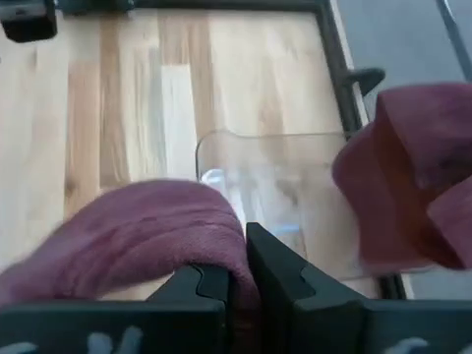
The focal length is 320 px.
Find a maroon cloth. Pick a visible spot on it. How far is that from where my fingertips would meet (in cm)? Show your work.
Where the fingertips would meet: pixel (236, 233), depth ≈ 10.9 cm
Maroon cloth: pixel (426, 167), depth ≈ 33.2 cm
Forward = object depth - fingertip depth = 33.2 - 10.9 = 22.3 cm
Right of the fingertips ≈ 22.1 cm
Down from the fingertips ≈ -3.1 cm
Straight-line distance = √(forward² + right² + down²) = √(22.3² + 22.1² + (-3.1)²) = 31.5 cm
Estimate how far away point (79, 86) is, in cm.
44.5
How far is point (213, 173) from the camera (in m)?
0.433
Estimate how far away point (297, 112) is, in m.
0.480
